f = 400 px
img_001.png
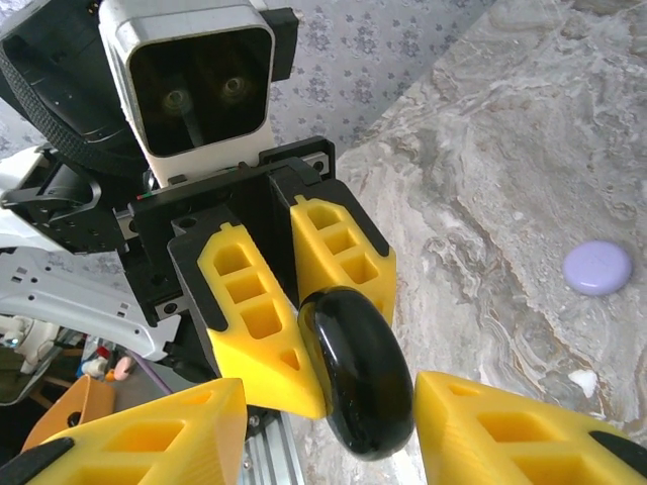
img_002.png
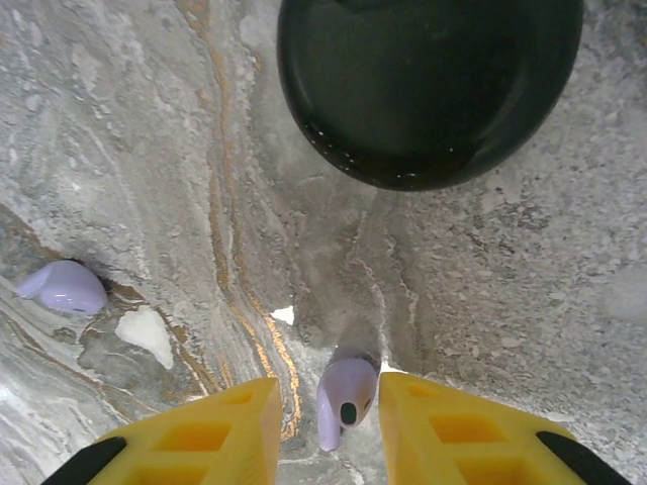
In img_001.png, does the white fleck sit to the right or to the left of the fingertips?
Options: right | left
right
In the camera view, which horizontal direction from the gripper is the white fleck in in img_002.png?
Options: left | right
left
